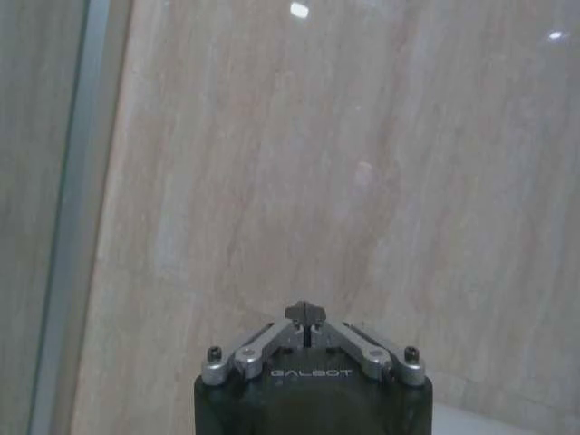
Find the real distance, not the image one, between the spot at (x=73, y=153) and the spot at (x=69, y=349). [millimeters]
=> Approx. 201 millimeters
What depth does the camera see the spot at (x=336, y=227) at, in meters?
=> Approx. 0.406 meters
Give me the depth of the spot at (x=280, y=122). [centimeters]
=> Approx. 41.1 centimeters
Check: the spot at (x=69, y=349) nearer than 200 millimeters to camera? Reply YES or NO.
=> NO
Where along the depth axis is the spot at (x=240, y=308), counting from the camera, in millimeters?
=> Approx. 412 millimeters
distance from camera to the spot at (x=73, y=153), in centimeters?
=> Approx. 37.8 centimeters
